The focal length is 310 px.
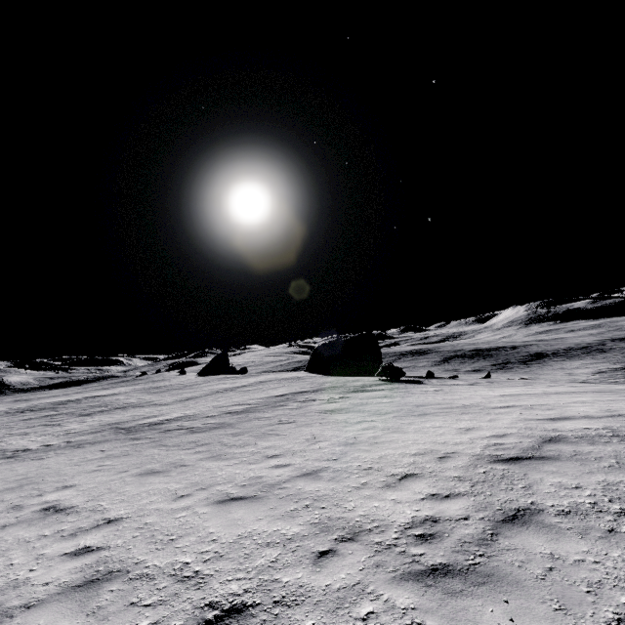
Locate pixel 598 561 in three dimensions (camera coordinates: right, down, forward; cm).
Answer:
(312, 271, 341)

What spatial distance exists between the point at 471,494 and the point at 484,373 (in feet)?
205

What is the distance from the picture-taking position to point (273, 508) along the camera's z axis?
559 centimetres

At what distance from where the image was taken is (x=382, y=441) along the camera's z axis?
9.04m

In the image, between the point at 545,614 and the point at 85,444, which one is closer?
the point at 545,614

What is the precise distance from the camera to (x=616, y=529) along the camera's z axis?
390 centimetres

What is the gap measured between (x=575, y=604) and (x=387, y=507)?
258 centimetres

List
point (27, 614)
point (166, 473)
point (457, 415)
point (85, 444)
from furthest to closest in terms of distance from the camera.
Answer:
point (85, 444), point (457, 415), point (166, 473), point (27, 614)

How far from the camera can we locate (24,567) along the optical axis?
4.72m

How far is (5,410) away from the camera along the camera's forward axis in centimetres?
4297

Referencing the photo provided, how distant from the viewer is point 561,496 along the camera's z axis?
190 inches

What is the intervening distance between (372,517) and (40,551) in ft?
18.1

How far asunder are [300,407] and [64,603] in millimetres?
13747

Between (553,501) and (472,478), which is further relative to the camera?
(472,478)

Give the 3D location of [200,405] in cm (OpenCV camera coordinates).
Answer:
(-873, 728, 2441)

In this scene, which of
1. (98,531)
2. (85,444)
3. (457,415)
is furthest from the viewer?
(85,444)

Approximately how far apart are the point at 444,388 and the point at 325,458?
14.2 meters

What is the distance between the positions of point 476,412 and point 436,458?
5540 mm

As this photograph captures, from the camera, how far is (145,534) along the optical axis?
5.25 meters

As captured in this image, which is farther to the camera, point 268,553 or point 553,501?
point 553,501

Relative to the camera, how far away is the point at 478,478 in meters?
5.83

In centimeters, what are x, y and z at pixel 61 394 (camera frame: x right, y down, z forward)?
(-5160, 1673, 6412)

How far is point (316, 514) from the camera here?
5184mm
